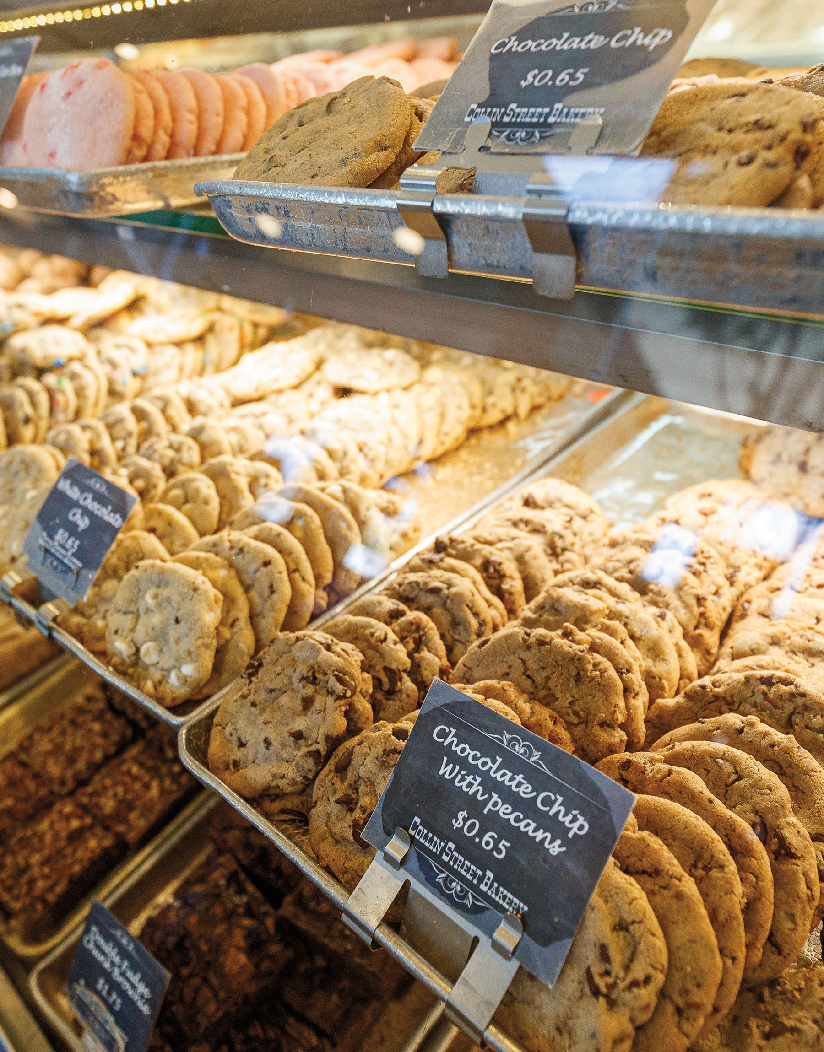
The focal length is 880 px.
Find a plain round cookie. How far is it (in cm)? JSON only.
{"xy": [775, 834], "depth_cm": 36.1}
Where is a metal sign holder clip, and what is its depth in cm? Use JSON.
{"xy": [480, 964], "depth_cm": 34.2}
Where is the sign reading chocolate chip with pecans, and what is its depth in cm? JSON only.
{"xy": [501, 822], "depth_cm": 34.4}
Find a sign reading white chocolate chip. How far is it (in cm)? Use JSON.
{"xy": [76, 530], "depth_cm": 55.9}
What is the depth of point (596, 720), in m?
0.409
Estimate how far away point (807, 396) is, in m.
0.320
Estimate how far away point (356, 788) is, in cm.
40.0
